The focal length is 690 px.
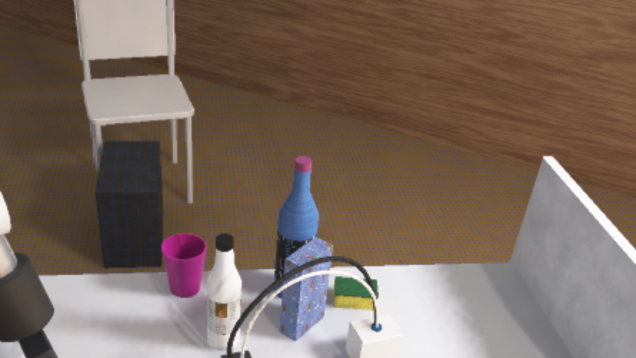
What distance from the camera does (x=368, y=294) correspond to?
4.425 feet

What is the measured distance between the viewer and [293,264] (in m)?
1.19

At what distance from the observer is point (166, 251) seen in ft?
4.38

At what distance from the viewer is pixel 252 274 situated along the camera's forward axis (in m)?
1.43

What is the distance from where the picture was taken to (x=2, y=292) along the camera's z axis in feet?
2.28

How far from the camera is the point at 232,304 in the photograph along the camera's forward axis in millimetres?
1179

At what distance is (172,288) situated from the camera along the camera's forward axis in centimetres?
134.0

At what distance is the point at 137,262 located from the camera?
106.60 inches
